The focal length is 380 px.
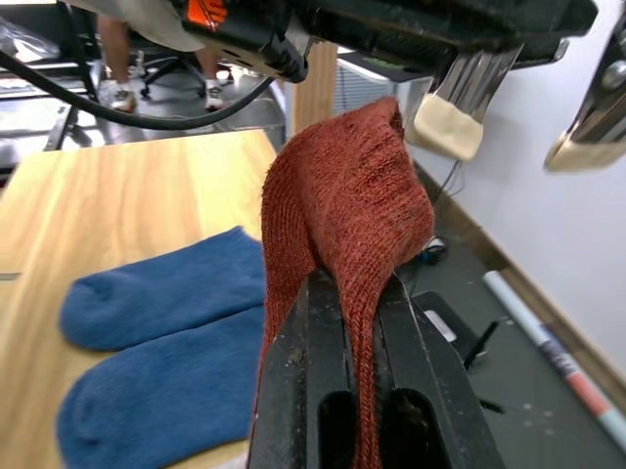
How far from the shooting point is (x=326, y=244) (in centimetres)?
8.5

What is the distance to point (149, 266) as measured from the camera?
323 mm

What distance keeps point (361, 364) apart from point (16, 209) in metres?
0.451

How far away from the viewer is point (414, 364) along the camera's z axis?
0.201 ft

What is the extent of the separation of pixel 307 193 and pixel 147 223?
33.3cm

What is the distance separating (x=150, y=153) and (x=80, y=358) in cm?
30.7

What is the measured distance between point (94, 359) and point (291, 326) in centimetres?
24.6

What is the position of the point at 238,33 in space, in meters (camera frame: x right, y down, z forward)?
(-0.020, -0.052, 0.099)

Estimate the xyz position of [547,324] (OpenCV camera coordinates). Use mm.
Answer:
(638, 251, 1038)

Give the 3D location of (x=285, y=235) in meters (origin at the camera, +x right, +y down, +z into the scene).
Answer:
(-0.008, 0.001, 0.103)

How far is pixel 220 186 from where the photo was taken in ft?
1.453

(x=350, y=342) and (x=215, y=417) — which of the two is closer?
(x=350, y=342)

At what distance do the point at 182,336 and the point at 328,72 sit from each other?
0.320 m

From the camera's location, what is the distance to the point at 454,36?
99 mm

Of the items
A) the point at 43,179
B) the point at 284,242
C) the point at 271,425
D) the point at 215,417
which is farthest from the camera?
the point at 43,179

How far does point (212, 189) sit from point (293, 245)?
0.357 metres

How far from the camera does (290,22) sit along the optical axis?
0.357 feet

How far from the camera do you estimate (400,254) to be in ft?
0.254

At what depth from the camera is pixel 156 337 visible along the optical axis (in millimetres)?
269

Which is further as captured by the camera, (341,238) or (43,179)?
(43,179)

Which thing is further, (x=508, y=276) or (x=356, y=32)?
(x=508, y=276)

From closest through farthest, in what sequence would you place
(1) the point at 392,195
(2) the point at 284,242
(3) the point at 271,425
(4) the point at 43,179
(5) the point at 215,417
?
1. (3) the point at 271,425
2. (1) the point at 392,195
3. (2) the point at 284,242
4. (5) the point at 215,417
5. (4) the point at 43,179

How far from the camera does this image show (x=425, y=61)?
4.52 inches
